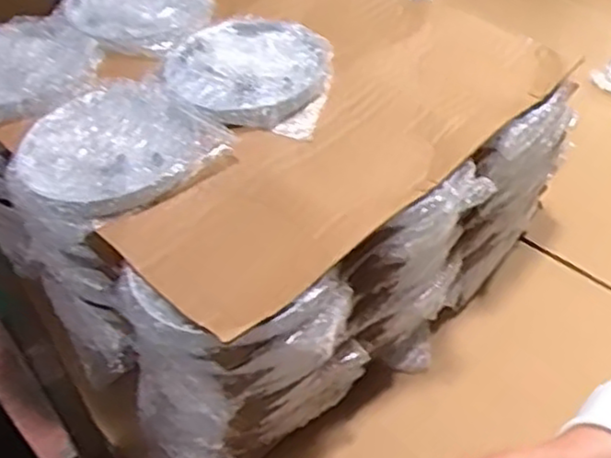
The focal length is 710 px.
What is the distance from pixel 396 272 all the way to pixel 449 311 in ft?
0.437

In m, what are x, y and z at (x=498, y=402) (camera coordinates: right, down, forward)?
(0.163, 0.147, 0.594)

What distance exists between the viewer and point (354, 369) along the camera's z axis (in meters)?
0.539

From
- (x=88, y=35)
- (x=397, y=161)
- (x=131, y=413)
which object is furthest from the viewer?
(x=88, y=35)

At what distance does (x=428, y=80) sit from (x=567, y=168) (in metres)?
0.229

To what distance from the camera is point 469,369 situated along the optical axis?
607mm

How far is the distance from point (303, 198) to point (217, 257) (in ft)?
0.249

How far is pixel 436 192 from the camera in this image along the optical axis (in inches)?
19.63

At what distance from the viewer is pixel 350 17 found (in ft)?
2.202

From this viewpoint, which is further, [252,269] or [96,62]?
[96,62]

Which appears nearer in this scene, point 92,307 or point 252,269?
point 252,269

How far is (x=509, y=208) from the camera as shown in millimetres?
624

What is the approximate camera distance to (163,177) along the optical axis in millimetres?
506

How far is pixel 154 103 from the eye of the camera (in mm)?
574

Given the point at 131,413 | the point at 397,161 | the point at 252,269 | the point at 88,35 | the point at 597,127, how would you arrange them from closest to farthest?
1. the point at 252,269
2. the point at 397,161
3. the point at 131,413
4. the point at 88,35
5. the point at 597,127

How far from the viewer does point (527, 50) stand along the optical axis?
60.9 centimetres

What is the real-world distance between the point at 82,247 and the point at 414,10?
37.6cm

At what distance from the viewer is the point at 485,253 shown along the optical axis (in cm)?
64.0

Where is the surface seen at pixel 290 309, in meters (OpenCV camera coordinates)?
(-0.009, 0.050, 0.439)

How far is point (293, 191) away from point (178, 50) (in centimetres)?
19.5

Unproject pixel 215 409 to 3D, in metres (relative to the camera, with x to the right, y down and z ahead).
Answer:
(-0.060, 0.120, 0.471)

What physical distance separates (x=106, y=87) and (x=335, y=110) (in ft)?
0.616

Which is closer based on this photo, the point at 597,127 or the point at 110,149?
the point at 110,149
